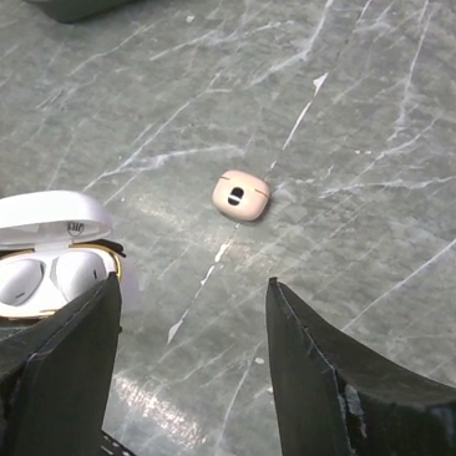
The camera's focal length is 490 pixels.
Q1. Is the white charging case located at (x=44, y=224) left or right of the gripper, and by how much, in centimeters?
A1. Roughly 4.9 centimeters left.

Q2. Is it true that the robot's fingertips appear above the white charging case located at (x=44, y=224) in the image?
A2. No.

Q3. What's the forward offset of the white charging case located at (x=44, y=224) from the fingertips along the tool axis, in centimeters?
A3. Approximately 2.5 centimeters.

